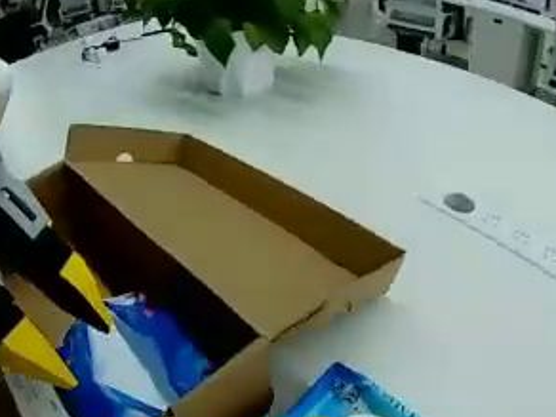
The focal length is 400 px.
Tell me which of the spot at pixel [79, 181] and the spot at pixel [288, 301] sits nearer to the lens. The spot at pixel [288, 301]
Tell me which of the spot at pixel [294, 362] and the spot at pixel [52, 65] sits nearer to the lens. The spot at pixel [294, 362]
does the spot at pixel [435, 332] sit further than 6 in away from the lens Yes
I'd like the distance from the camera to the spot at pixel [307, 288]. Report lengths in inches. About 11.0 in
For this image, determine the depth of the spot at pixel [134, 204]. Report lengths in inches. About 12.6 in
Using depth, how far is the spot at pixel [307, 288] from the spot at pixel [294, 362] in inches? About 2.4 in
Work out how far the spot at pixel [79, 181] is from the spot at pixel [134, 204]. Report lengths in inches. About 2.9 in
